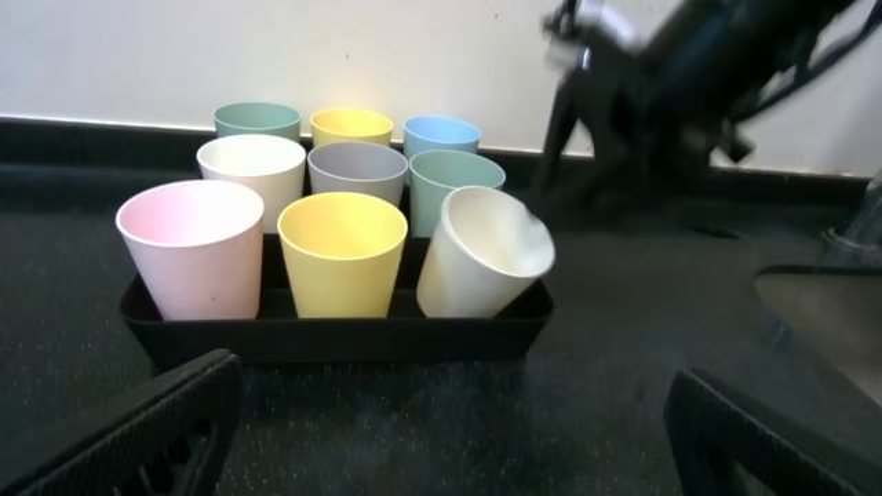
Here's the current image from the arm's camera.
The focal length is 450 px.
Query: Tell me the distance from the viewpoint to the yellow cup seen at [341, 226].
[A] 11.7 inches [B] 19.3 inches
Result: [A] 11.7 inches
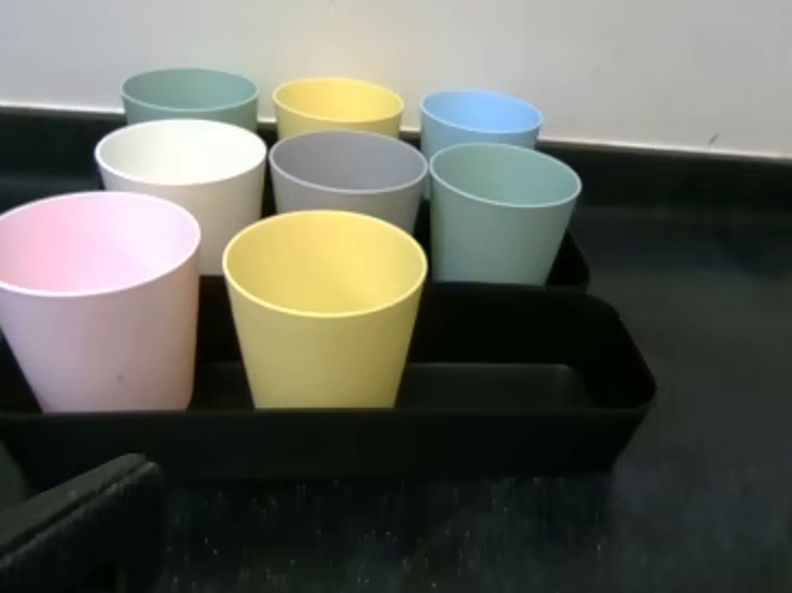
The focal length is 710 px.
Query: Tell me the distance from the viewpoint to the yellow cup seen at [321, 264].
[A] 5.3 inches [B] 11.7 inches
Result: [B] 11.7 inches
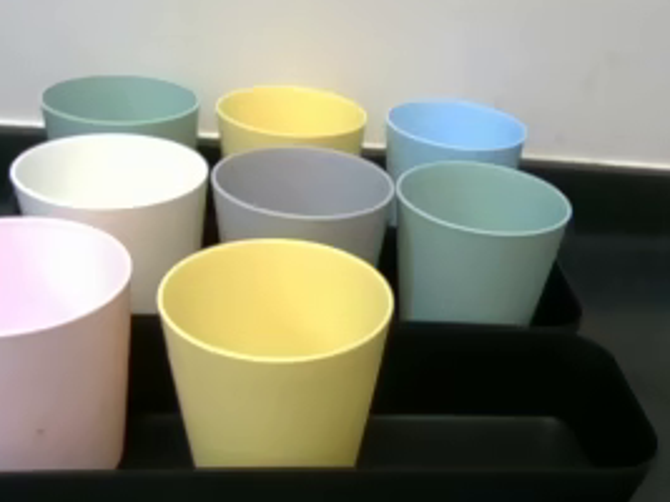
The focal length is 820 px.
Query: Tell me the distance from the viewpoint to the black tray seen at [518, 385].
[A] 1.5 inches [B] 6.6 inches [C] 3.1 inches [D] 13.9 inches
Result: [D] 13.9 inches
